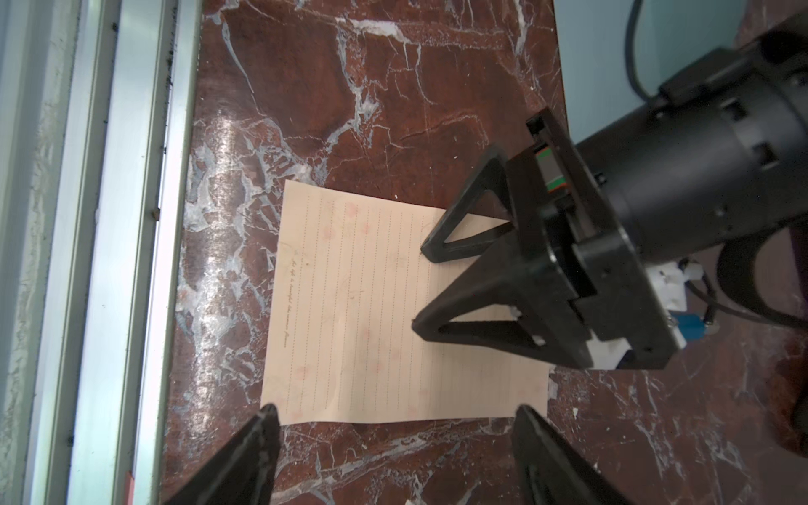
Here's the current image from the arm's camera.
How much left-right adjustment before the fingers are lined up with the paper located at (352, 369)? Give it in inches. left 1.2
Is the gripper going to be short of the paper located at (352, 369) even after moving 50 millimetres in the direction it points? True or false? True.
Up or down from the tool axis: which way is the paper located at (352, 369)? down
